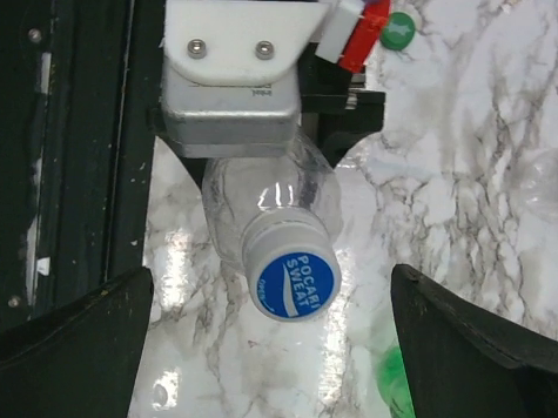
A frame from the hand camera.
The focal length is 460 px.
the point at (24, 46) depth estimate	41.0 centimetres
the point at (391, 390) camera depth	36.4 centimetres
the point at (25, 130) or the point at (72, 343) farther away	The point at (25, 130)
camera-to-point at (394, 218) distance	41.2 centimetres
nearer to lens (the point at (24, 337) / the point at (6, 319))	The point at (24, 337)
